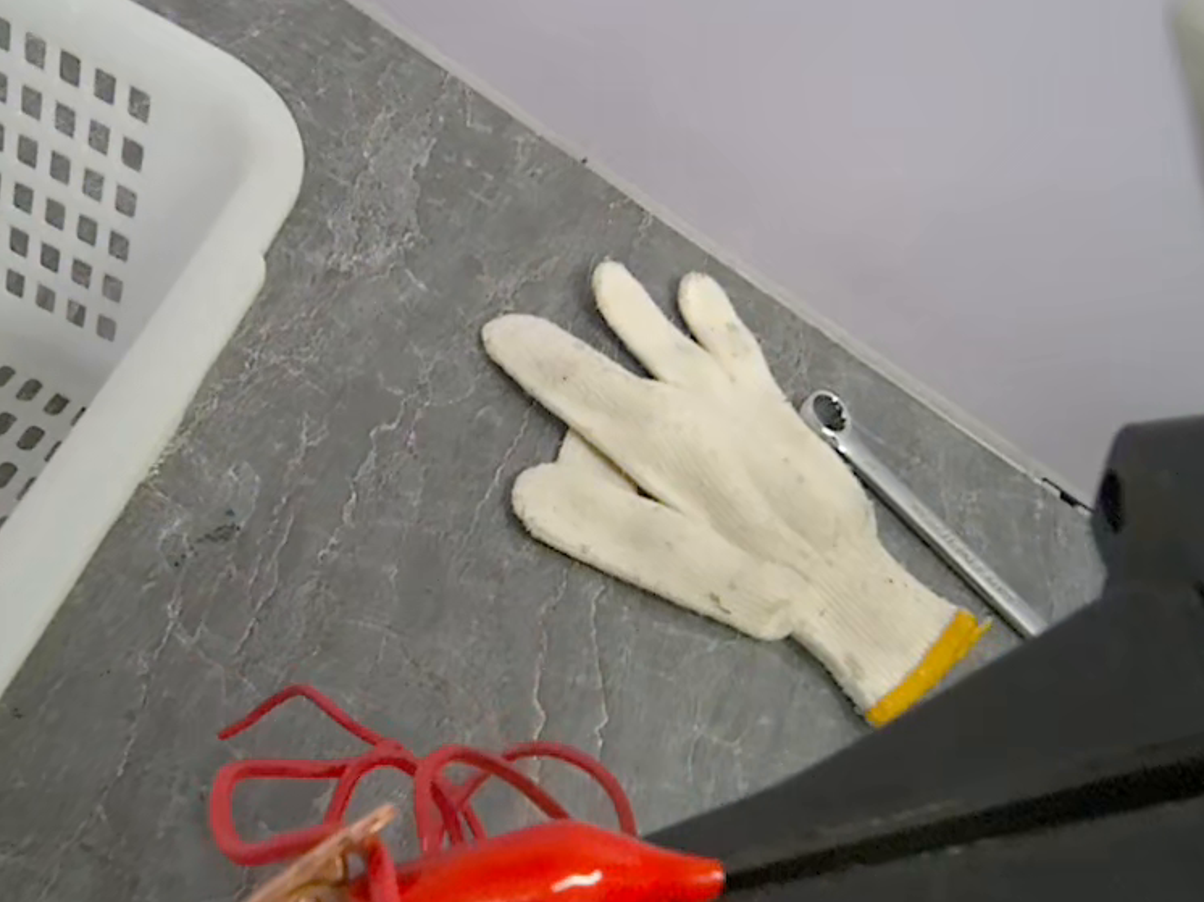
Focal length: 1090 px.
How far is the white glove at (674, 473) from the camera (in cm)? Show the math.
Physical span ≈ 16.8 cm
Edge pixels: (561, 329), (854, 702)
Span in the image = sqrt((854 - 561)^2 + (702 - 329)^2) = 474 px
Depth = focal length * physical span / span in the image = 1090 * 16.8 / 474 = 38.6 cm
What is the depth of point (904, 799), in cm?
11.8
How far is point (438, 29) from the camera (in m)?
0.564
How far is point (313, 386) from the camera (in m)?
0.390
